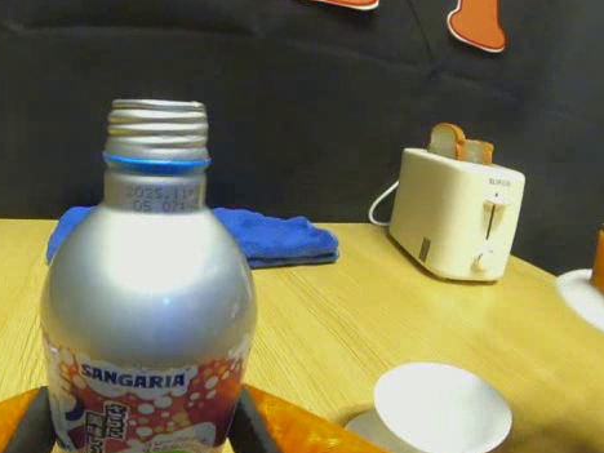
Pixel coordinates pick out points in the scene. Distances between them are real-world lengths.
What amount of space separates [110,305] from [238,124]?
484 mm

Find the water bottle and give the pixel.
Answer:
[147,331]

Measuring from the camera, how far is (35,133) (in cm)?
42.3

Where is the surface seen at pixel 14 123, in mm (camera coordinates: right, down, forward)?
(-344, -152, 404)

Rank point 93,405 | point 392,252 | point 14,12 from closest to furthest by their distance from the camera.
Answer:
point 93,405 → point 14,12 → point 392,252

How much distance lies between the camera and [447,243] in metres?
0.510

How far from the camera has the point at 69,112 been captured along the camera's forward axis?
431 millimetres

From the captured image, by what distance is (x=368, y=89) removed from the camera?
613 millimetres

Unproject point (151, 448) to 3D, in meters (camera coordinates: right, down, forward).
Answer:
(-0.036, 0.072, 0.096)

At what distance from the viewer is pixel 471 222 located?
496 millimetres

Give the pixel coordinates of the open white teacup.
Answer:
(442, 408)

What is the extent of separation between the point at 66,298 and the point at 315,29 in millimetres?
560

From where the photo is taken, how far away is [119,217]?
0.300 ft

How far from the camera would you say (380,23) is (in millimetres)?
568

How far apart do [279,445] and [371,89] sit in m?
0.607

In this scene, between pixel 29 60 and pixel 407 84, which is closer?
pixel 29 60

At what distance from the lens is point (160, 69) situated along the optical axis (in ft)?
1.500

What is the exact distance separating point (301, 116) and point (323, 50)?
11.5 centimetres

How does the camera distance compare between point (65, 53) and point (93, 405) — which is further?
point (65, 53)
